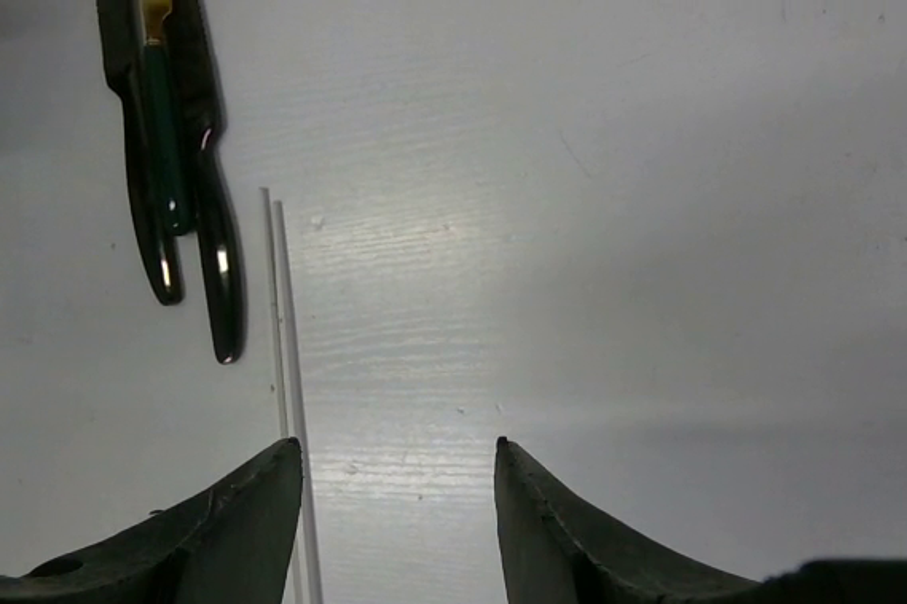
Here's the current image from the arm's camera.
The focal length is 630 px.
How far must the end effector move forward until its tips are level with the green handle at (161, 102), in mm? Answer: 182 millimetres
For alignment with the green handle at (161, 102), is a left correction of the hand required? Answer: Yep
